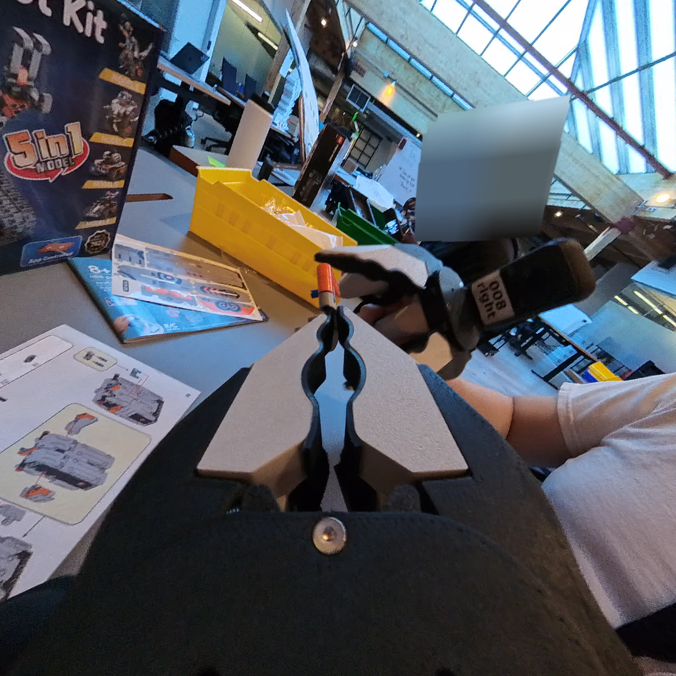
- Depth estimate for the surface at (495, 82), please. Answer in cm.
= 472.8
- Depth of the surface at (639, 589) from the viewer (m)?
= 0.209
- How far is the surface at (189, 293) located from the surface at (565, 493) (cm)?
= 47.0
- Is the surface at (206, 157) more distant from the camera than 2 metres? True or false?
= false
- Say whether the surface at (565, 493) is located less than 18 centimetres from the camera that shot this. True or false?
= false
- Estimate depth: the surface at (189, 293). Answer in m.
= 0.359
